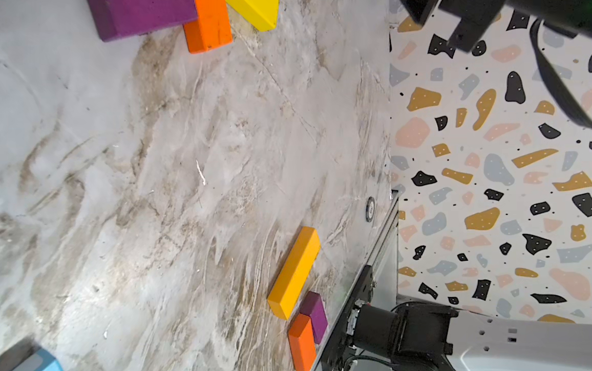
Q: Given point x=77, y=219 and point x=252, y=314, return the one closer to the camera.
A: Point x=77, y=219
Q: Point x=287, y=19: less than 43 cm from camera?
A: Yes
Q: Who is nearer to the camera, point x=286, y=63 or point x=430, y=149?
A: Point x=286, y=63
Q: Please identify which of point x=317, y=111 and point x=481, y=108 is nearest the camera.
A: Point x=317, y=111
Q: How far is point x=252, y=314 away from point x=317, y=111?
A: ~21.1 cm
